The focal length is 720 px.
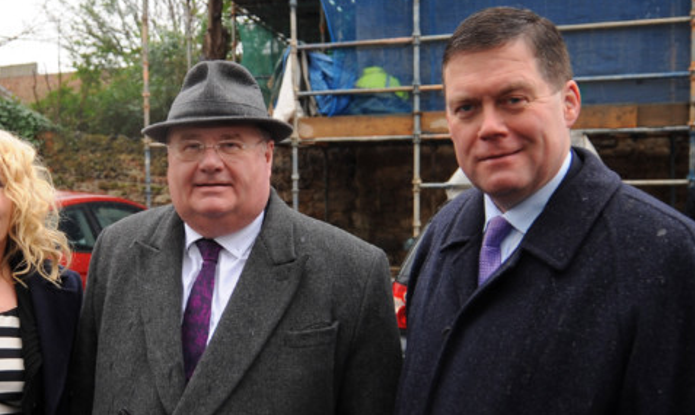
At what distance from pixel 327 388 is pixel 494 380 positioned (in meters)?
0.46

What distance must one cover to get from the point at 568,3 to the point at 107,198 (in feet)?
19.3

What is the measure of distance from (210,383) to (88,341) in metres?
0.53

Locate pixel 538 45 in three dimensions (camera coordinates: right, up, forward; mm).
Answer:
(397, 337, 1576)

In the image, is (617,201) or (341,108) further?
(341,108)

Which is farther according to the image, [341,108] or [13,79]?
[13,79]

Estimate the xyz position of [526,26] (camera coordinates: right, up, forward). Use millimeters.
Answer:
(369, 374, 1563)

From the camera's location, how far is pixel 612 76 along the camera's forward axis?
8630mm

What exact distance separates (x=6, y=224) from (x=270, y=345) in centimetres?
88

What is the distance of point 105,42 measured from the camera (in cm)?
1832

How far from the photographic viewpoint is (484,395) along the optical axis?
1.47 meters

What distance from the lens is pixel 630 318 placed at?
4.47 feet

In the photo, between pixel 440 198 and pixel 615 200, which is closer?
pixel 615 200

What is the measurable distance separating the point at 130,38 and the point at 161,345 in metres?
18.5

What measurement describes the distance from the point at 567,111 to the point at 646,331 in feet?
1.74

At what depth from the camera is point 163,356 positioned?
176 centimetres

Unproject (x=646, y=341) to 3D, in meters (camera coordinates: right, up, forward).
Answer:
(0.54, -0.24, 1.34)

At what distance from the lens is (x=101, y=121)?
17088mm

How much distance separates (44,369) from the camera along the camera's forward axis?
75.4 inches

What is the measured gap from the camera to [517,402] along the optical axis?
1.43 m

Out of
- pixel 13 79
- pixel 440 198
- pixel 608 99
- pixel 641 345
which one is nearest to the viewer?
pixel 641 345

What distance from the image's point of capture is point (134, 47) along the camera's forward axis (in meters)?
18.5

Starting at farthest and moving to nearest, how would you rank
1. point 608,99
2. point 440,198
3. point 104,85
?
point 104,85, point 440,198, point 608,99
